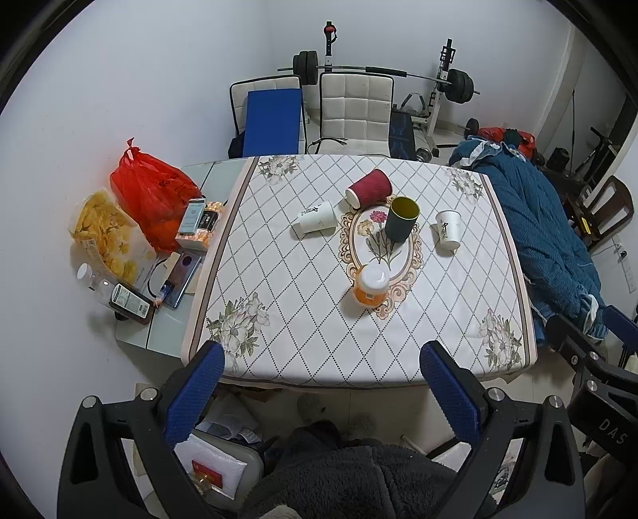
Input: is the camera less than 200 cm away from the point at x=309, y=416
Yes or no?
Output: Yes
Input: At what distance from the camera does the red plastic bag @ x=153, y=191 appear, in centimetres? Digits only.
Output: 53.6
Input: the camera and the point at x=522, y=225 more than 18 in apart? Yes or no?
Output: Yes
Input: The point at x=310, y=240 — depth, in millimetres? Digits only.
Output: 628
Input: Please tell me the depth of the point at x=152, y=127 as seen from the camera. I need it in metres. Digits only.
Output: 0.588
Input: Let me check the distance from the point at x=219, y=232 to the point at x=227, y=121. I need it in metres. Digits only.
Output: 0.902
